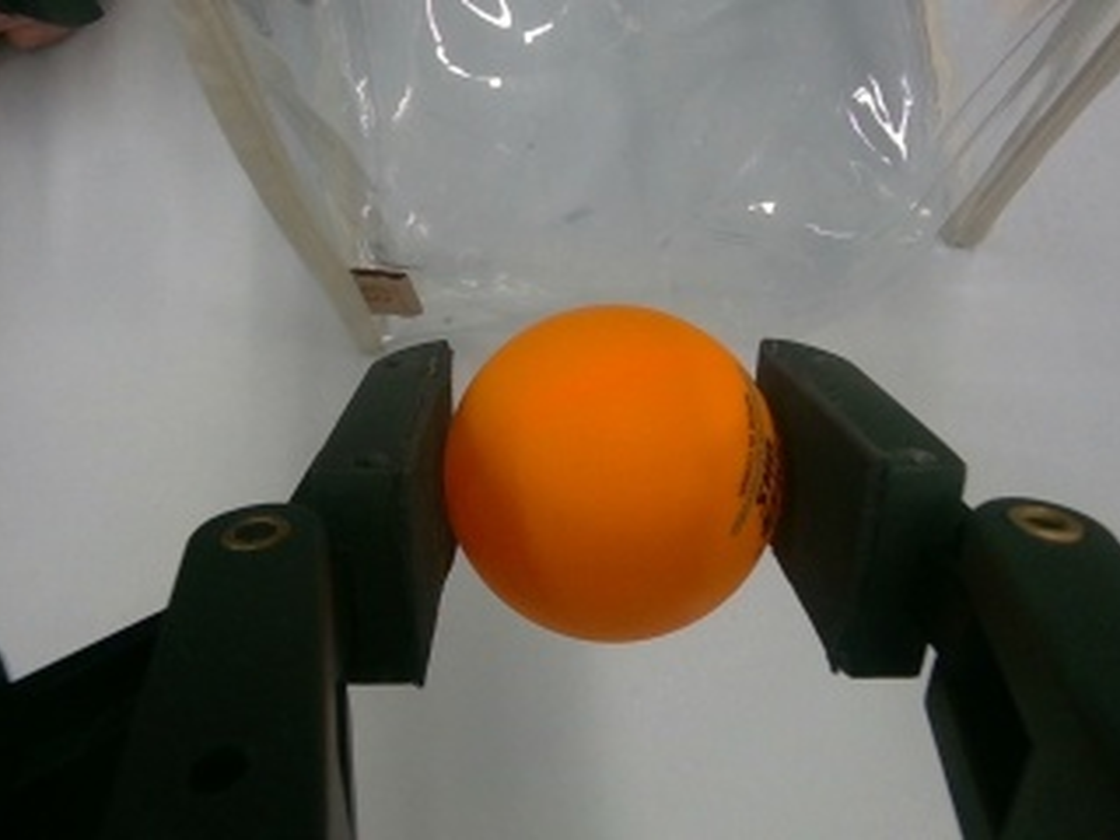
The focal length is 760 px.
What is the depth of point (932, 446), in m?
0.077
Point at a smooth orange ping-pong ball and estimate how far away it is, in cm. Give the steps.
Location: (607, 474)
Edges: (495, 593), (732, 355)
Apparent size = sqrt((732 - 495)**2 + (593 - 355)**2) = 336 px
True size ~ 4.2 cm
Depth = focal length * true size / apparent size = 760 * 4.2 / 336 = 9.5 cm
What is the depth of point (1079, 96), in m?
0.202
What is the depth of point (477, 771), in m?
0.253
